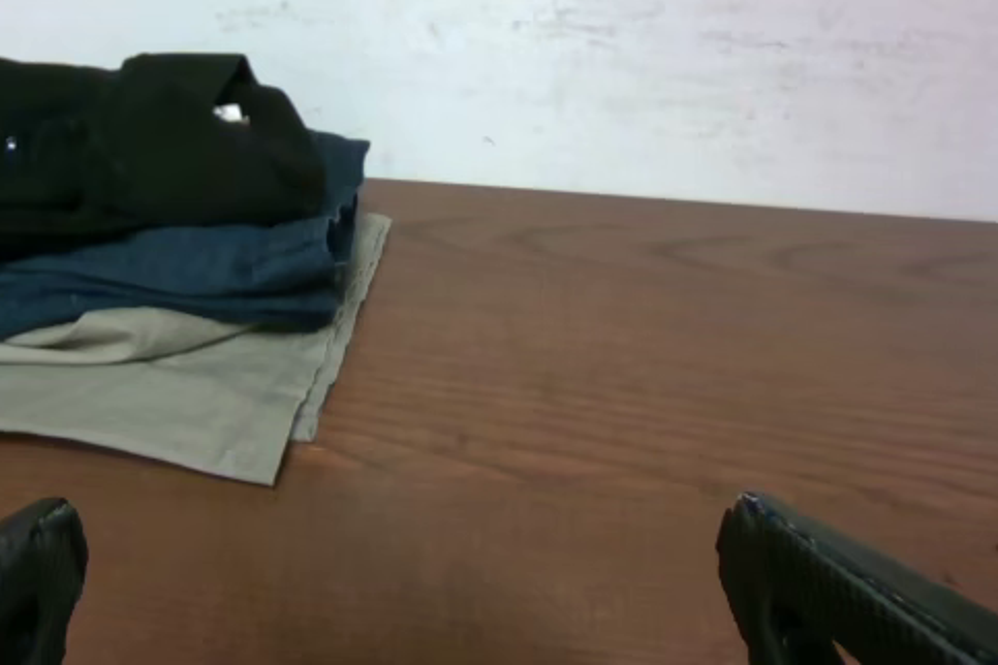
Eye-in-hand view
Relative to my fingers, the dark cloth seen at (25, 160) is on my left.
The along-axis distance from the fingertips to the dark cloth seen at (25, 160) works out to 27.0 cm.
